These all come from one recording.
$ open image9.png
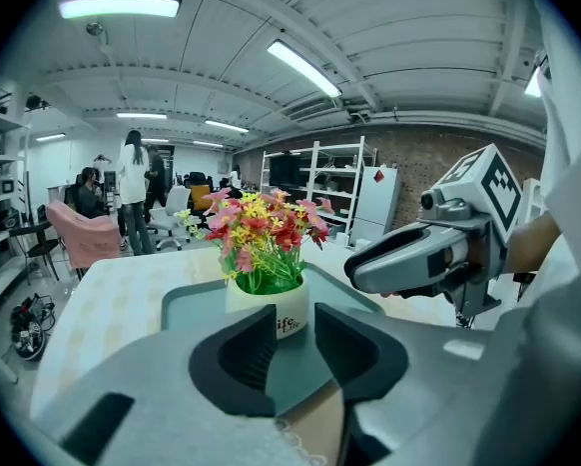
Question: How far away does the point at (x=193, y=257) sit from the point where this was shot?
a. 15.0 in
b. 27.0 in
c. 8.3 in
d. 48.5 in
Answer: a.

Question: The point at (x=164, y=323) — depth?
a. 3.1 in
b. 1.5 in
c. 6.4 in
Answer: c.

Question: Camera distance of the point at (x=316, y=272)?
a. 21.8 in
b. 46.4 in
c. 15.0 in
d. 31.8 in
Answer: c.

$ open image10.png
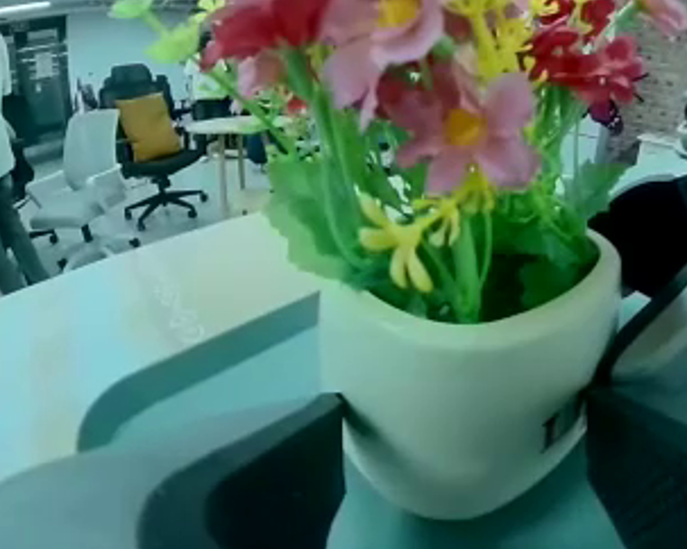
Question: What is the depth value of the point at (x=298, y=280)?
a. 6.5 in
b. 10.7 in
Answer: b.

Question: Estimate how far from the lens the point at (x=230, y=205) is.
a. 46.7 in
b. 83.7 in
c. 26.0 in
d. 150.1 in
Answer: b.

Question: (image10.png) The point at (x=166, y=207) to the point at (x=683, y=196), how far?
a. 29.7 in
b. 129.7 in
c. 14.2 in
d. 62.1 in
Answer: b.

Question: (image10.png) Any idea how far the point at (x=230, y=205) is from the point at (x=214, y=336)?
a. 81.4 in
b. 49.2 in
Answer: a.

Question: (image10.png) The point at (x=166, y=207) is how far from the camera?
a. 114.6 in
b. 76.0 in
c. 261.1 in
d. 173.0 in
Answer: a.

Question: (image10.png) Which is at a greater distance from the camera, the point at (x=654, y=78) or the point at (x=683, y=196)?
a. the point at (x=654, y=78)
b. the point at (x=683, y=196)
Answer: a.

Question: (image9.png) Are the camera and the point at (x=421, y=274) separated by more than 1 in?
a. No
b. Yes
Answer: b.

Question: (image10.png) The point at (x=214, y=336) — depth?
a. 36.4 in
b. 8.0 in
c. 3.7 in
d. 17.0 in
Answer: b.

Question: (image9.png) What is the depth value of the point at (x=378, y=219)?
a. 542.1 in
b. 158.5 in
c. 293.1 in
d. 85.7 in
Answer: d.

